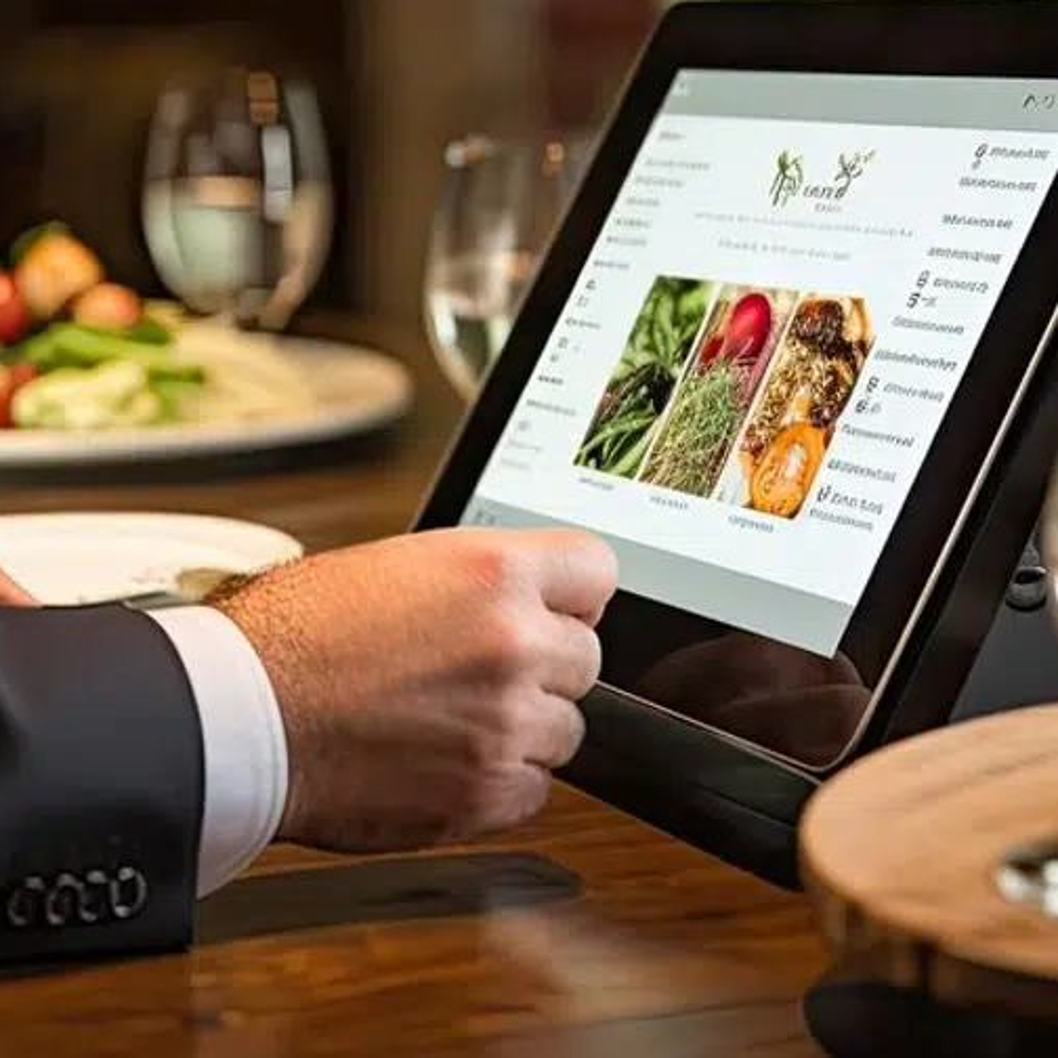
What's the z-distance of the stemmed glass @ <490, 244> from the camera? 1.92 meters
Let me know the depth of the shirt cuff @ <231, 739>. 1.27 meters
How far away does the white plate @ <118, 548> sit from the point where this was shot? 1.64 meters
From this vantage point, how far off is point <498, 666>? 1.29 meters
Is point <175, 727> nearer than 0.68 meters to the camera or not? Nope
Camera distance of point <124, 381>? 2.04 meters
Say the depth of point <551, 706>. 1.31 meters
